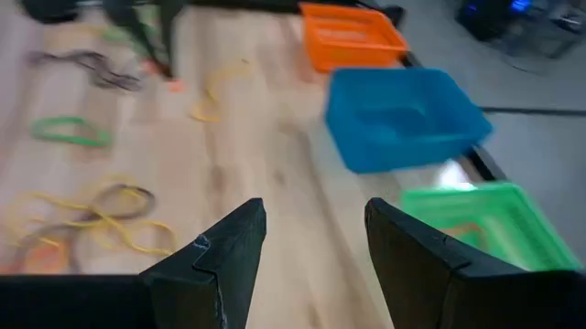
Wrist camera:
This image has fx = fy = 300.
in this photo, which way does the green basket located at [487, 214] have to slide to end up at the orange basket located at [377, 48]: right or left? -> left
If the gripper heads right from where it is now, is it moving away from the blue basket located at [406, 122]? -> No.
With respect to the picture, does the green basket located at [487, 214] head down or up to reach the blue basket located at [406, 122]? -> up
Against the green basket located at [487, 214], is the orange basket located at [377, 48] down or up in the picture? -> up
